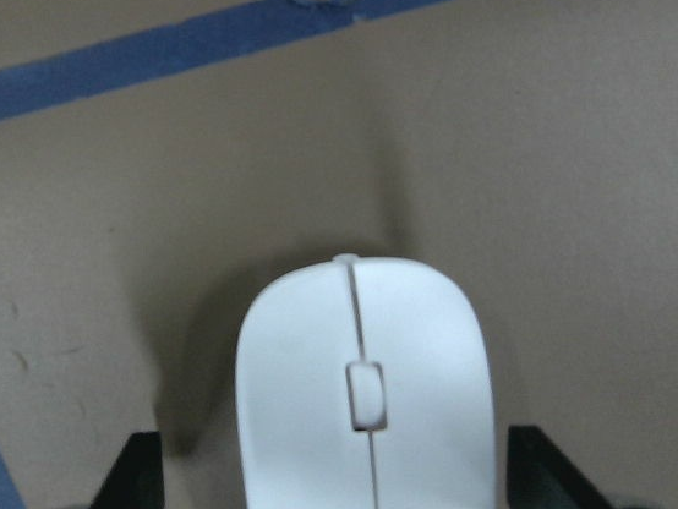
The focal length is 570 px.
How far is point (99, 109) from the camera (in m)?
0.13
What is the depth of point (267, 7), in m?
0.12
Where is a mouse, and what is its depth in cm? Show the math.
Position in the image: (364, 395)
Edges: (235, 392), (491, 392)
Size in pixels = 491 - 235 = 256 px
Actual size: about 5.8 cm
Distance = focal length * actual size / size in pixels = 570 * 5.8 / 256 = 12.9 cm
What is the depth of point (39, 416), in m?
0.14
